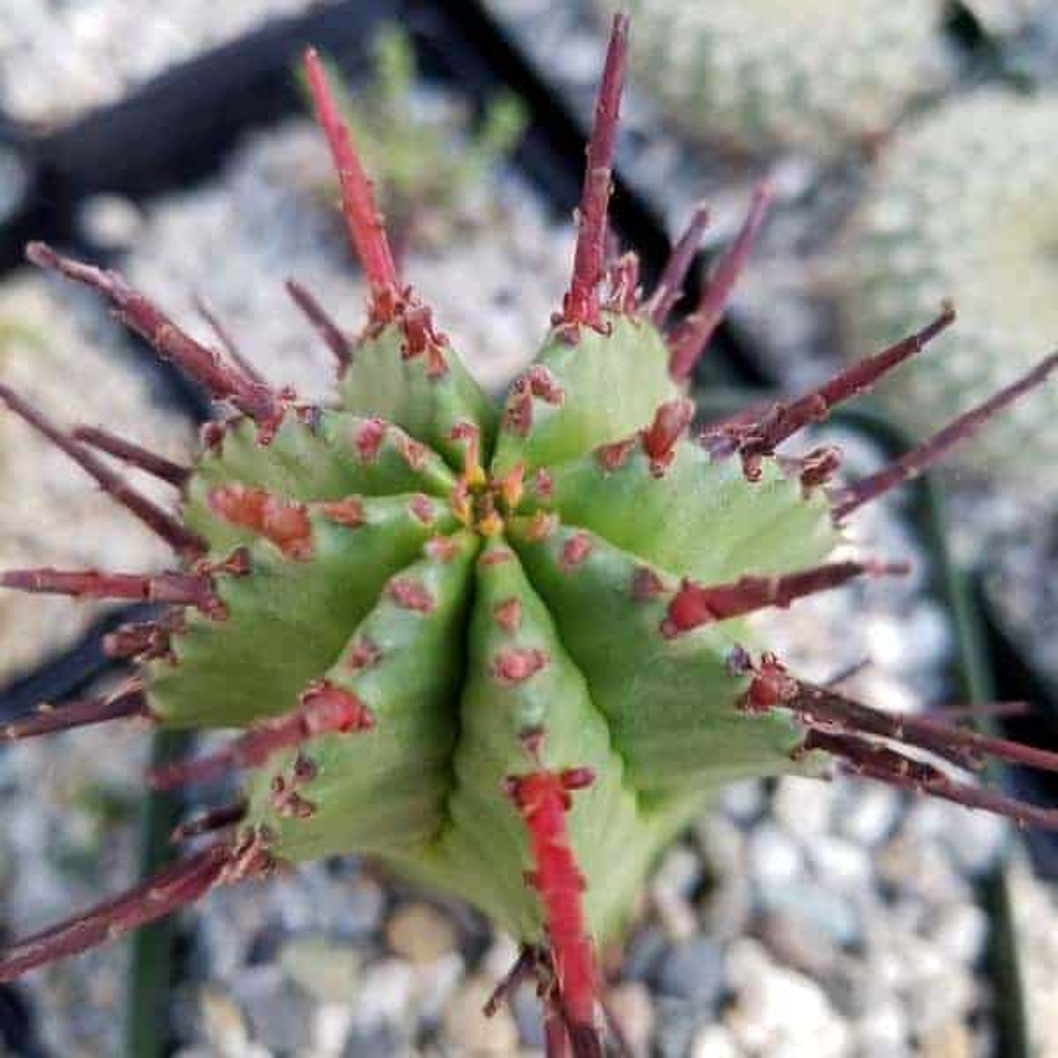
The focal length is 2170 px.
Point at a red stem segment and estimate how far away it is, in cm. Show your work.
Location: (598, 187)
Edges: (577, 325), (623, 14)
Size in the image = √((623 - 577)² + (325 - 14)²) = 314 px
Actual size ≈ 1.9 cm
Distance from the camera = focal length × actual size / size in the image = 2170 × 1.9 / 314 = 13.1 cm
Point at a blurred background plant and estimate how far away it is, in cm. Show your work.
Location: (424, 147)
Edges: (372, 43), (469, 228)
Size in the image = √((469 - 372)² + (228 - 43)²) = 209 px
Actual size ≈ 2.3 cm
Distance from the camera = focal length × actual size / size in the image = 2170 × 2.3 / 209 = 23.9 cm
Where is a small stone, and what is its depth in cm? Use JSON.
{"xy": [321, 968], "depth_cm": 16.6}
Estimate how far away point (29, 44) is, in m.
0.252
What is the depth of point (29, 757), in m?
0.197
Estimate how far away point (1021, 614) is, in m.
0.211
